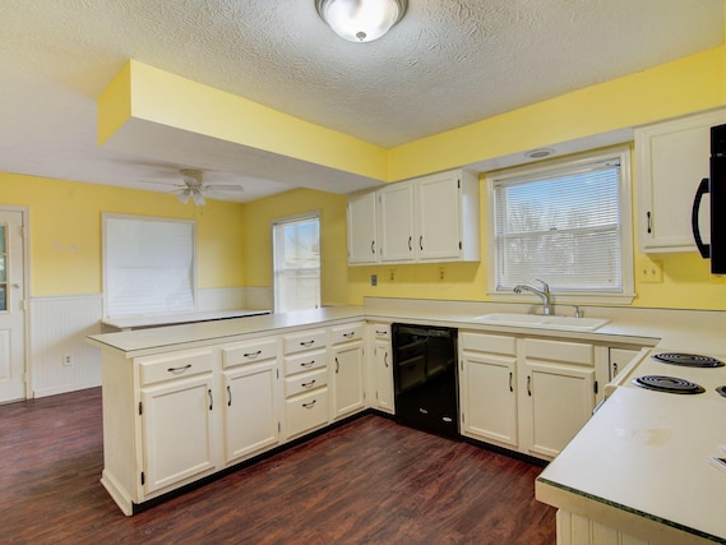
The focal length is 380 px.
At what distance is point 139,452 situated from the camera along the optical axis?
211 cm

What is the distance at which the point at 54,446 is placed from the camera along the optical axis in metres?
3.04

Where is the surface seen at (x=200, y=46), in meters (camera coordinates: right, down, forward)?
(-0.81, -1.14, 1.95)

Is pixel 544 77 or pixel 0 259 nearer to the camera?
pixel 544 77

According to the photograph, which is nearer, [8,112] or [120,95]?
[120,95]

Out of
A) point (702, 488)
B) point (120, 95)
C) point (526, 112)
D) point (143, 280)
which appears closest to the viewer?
point (702, 488)

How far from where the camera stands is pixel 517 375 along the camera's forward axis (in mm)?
2490

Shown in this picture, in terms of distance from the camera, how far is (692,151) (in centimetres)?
206

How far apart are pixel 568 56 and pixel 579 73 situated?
24 cm

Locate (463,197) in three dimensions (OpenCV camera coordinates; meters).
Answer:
(0.82, -0.61, 3.08)

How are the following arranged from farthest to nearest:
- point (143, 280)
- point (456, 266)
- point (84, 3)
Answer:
point (143, 280)
point (456, 266)
point (84, 3)

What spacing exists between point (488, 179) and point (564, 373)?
66.5 inches

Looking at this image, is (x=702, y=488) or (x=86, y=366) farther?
(x=86, y=366)

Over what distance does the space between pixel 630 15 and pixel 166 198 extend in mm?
5189

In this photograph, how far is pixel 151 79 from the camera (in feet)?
6.91

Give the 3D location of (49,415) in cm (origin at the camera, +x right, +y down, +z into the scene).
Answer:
(-295, 134, 371)

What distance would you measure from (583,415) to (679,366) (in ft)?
3.25

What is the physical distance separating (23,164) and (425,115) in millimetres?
3919

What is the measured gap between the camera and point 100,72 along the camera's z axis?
2164 mm

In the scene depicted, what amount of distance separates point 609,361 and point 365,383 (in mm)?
1936

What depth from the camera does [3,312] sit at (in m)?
4.10

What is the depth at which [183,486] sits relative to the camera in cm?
229

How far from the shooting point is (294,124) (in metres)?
2.80
